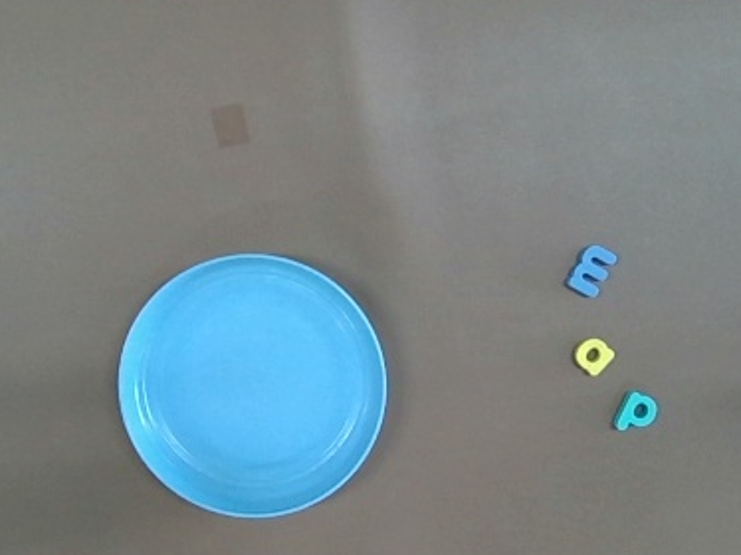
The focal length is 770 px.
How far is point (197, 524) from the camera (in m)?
0.60
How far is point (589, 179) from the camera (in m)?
0.57
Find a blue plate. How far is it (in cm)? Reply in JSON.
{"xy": [254, 387], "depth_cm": 58.4}
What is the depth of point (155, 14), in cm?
56.7
